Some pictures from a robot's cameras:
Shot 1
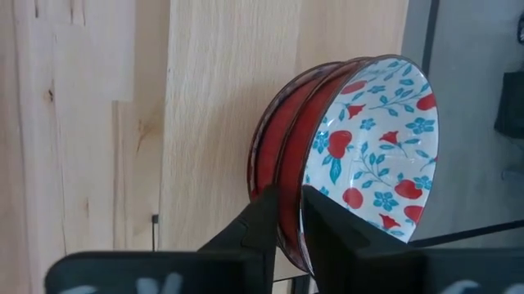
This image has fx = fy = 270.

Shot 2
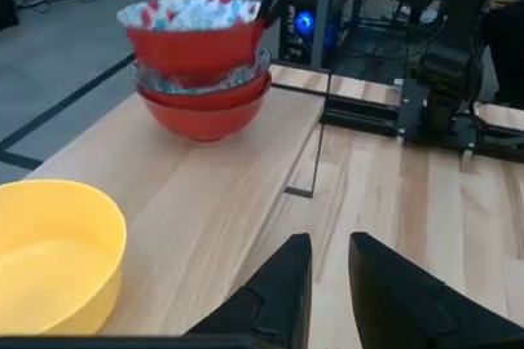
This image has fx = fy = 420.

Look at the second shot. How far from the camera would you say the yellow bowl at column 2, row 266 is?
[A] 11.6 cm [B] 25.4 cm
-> B
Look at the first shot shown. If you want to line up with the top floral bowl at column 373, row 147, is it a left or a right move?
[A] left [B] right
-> B
